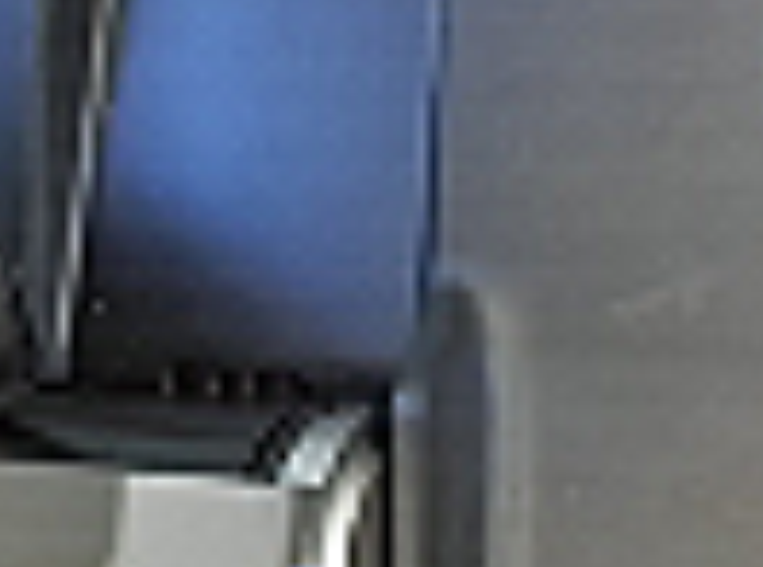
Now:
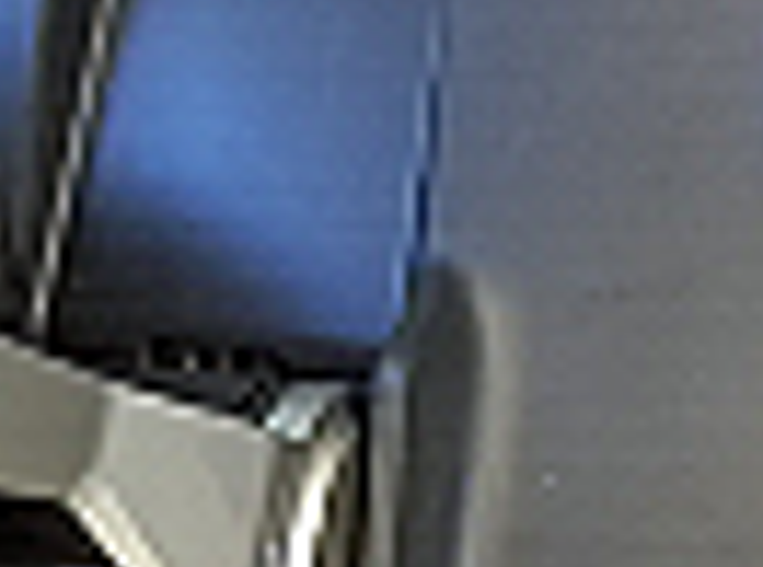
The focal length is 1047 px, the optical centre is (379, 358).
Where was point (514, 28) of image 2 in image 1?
[510, 36]
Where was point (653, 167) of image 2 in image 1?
[657, 172]
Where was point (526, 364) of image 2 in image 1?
[538, 377]
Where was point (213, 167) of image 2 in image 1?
[219, 186]
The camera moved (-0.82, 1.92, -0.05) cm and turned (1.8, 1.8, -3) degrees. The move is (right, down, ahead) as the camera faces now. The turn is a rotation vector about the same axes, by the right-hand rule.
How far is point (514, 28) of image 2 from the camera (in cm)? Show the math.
In image 1: (510, 36)
Lens distortion: small
With the camera's turn undone = (510, 36) rotated by (-1.8, -1.8, 3) degrees = (491, 79)
Shift in y = 79 - 28 = 51 px
Pixels from centre = 79 - 358 = -279 px
Depth = (focal length * move down - pixels from centre * move ahead) / shift = (1047 * 1.92 - (-279) * (-0.05)) / 51 = (2010.24 - 13.95) / 51 = 1996.29 / 51 = 39.1 cm
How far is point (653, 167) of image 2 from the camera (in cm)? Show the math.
In image 1: (657, 172)
Lens distortion: small
With the camera's turn undone = (657, 172) rotated by (-1.8, -1.8, 3) degrees = (629, 221)
Shift in y = 221 - 167 = 54 px
Pixels from centre = 221 - 358 = -137 px
Depth = (focal length * move down - pixels from centre * move ahead) / shift = (1047 * 1.92 - (-137) * (-0.05)) / 54 = (2010.24 - 6.85) / 54 = 2003.39 / 54 = 37.1 cm
